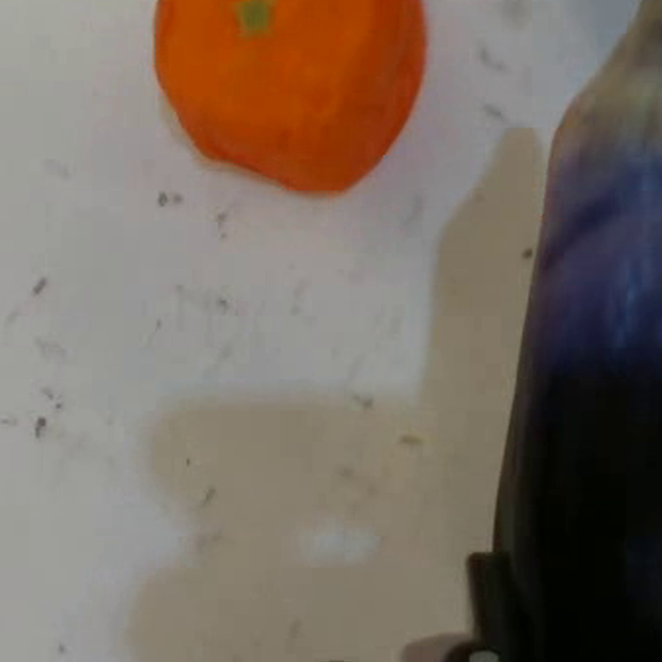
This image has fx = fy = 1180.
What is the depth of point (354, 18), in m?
0.26
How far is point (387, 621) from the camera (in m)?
0.31
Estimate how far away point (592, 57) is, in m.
0.30
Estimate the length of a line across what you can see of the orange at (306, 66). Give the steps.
Physical size ~ 6.7 cm
Edges: (154, 66), (425, 66)
Apparent size = 425 - 154 = 271 px
